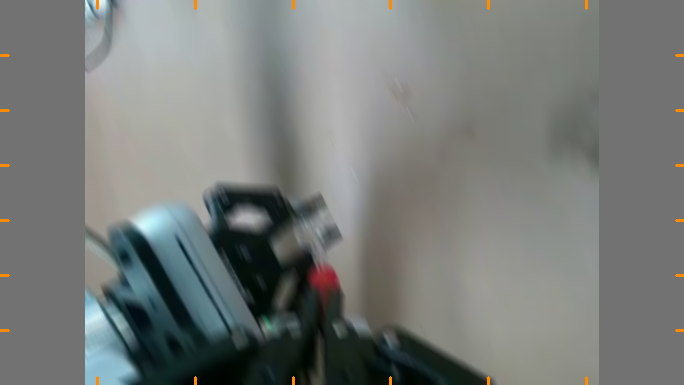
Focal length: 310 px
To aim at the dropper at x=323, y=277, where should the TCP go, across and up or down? left 2 mm and up 9 mm
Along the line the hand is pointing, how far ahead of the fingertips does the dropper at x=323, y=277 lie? 9 mm
